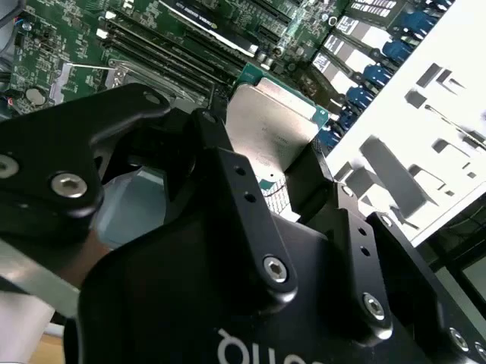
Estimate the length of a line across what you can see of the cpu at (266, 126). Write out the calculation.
True size ≈ 4.4 cm
Edge pixels: (231, 97), (299, 154)
Size in the image = √((299 - 231)² + (154 - 97)²) = 89 px
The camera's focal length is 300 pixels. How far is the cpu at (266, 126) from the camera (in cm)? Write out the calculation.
Depth = focal length × true size / size in the image = 300 × 4.4 / 89 = 14.8 cm
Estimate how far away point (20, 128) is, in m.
0.069
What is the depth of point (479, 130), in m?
0.400
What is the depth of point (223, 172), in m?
0.086
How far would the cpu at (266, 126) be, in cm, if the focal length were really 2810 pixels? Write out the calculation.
Depth = focal length × true size / size in the image = 2810 × 4.4 / 89 = 138.9 cm
